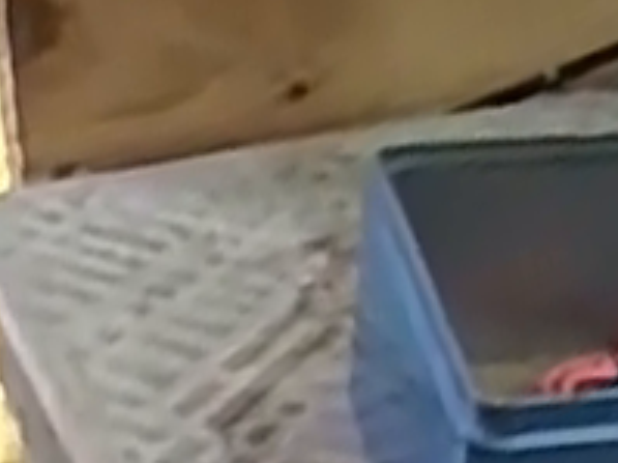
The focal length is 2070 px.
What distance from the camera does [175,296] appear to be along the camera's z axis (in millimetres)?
491

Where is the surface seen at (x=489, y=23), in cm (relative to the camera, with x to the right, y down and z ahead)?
(4.9, -5.7, 56.5)

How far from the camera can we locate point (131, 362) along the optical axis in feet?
1.549

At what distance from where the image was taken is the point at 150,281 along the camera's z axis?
0.497 m

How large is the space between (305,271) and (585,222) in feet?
0.274

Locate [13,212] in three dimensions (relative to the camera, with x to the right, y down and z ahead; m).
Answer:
(-0.074, -0.005, 0.520)

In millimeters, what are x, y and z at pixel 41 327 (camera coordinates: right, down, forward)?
(-62, 22, 482)

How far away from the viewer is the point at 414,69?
0.564 metres

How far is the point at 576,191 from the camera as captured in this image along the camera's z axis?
0.444 m

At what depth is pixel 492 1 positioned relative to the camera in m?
0.561

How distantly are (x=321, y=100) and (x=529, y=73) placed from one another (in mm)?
62

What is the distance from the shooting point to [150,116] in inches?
21.63

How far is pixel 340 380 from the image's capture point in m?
0.467

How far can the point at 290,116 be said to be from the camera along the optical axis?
1.846 ft
